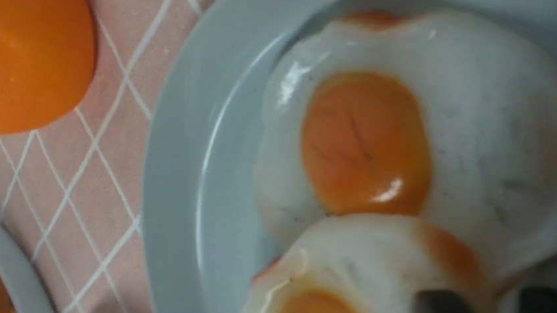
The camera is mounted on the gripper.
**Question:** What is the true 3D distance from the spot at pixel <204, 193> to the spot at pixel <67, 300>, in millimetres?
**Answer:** approx 156 mm

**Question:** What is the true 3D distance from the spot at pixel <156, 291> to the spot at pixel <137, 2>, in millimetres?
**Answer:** approx 97 mm

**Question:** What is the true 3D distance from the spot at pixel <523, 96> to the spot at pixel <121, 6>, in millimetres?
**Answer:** approx 142 mm

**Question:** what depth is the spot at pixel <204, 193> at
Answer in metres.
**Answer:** Around 0.189 m.

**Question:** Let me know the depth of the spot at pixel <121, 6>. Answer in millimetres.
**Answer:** 205 mm.

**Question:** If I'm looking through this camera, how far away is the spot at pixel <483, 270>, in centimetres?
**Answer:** 11.8 cm from the camera.

